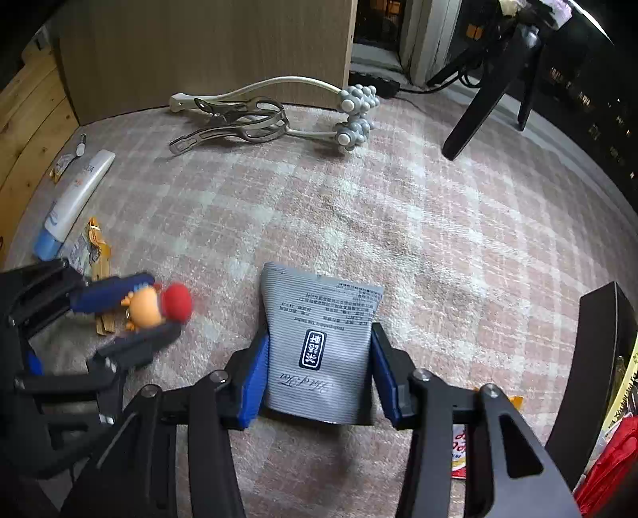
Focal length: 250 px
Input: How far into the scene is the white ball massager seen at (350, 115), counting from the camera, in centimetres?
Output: 14.6 cm
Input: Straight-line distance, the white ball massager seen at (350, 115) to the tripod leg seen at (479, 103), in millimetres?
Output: 111 mm
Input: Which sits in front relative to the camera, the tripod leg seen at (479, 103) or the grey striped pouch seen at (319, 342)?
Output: The grey striped pouch
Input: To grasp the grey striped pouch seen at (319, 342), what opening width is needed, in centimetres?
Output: 4.4 cm
